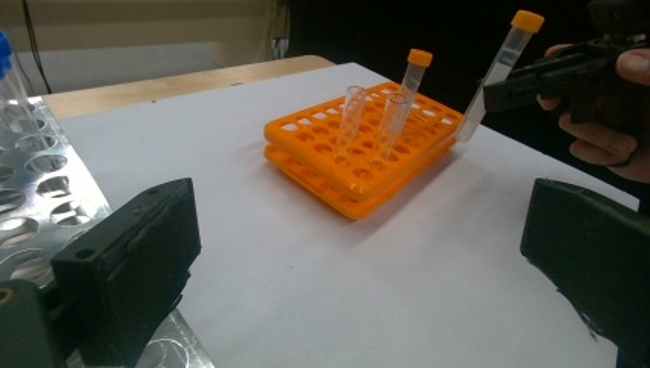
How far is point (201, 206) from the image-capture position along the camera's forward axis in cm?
28.5

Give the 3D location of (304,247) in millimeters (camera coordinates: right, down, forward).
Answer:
(-16, 52, 271)

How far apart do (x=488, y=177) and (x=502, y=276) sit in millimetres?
163

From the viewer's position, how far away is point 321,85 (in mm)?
538

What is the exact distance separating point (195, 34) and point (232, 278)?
165.6 cm

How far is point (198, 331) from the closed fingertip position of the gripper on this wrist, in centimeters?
15.4

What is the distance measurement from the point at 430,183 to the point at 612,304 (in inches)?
12.44

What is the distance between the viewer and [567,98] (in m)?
0.280

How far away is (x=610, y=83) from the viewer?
0.256 metres

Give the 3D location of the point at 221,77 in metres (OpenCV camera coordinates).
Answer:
(-0.168, -0.174, 0.542)

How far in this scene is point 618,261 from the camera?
6.9cm

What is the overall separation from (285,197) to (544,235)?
24.7cm

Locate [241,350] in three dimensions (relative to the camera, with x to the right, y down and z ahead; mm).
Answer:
(-50, 100, 199)

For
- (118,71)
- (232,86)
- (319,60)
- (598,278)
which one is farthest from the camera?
(118,71)

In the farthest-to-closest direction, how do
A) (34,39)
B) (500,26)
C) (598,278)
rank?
(34,39), (500,26), (598,278)

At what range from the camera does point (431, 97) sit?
1230mm

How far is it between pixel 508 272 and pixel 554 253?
0.798 ft

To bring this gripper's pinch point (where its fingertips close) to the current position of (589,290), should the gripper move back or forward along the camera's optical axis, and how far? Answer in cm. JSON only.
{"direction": "back", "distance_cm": 3.7}

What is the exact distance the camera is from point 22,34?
1.150 metres

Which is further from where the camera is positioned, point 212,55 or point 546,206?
point 212,55

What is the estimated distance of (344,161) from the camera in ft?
0.944

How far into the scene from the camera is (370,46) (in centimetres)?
137.0

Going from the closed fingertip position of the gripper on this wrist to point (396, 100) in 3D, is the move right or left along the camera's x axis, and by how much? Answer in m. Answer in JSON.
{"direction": "right", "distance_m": 0.044}

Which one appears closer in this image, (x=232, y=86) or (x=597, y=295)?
(x=597, y=295)

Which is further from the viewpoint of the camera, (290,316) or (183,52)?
(183,52)

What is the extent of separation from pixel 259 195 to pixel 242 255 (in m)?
0.071

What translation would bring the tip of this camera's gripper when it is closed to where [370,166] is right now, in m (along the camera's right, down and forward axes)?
(0.031, -0.018, 0.186)
